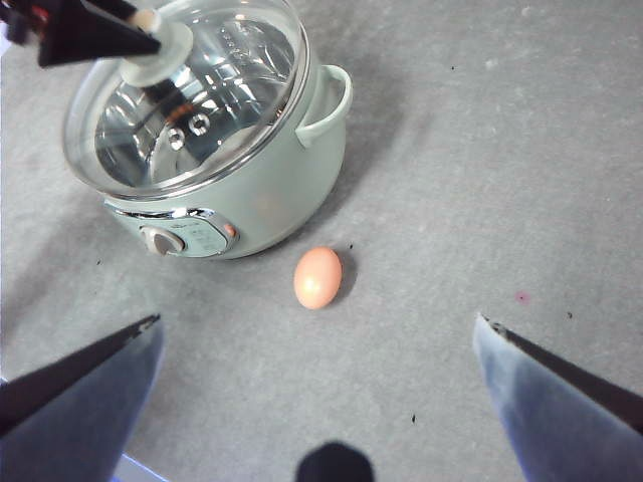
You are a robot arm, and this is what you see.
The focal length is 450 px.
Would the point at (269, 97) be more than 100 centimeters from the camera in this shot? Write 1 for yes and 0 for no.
0
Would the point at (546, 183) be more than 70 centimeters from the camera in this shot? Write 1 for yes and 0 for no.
0
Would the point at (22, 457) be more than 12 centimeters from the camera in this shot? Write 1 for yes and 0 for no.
0
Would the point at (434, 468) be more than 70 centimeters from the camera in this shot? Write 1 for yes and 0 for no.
0
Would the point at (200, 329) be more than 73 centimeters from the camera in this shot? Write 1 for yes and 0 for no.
0
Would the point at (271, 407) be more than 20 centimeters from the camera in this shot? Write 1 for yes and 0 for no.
1
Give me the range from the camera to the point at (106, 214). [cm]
55.0 centimeters.
